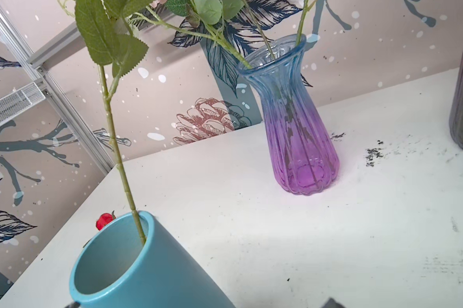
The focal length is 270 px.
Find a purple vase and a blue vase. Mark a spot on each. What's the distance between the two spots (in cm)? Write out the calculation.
Purple vase: pixel (303, 155), depth: about 40.5 cm
Blue vase: pixel (148, 296), depth: about 16.9 cm
Difference in the image plane: about 20.9 cm
Depth difference = 40.5 - 16.9 = 23.6 cm
Straight-line distance = sqrt(difference in the image plane^2 + depth difference^2) = sqrt(20.9^2 + 23.6^2) = 31.5 cm
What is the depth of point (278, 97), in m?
0.37
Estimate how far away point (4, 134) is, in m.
0.79
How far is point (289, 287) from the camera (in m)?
0.34
